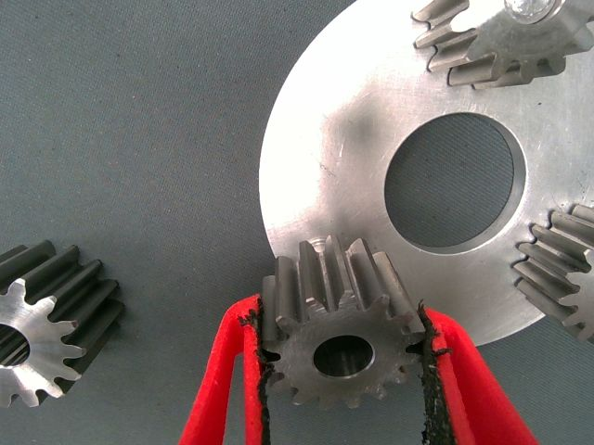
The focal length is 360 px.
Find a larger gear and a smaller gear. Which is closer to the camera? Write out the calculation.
Larger gear: pixel (38, 324), depth ~ 11.3 cm
Smaller gear: pixel (342, 358), depth ~ 9.3 cm
Depths: 9.3 < 11.3
Closer to the camera: smaller gear
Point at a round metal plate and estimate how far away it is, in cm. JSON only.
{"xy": [316, 167], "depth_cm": 12.6}
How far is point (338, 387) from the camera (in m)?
0.093
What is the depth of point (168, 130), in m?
0.126
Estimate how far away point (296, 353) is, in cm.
8.6
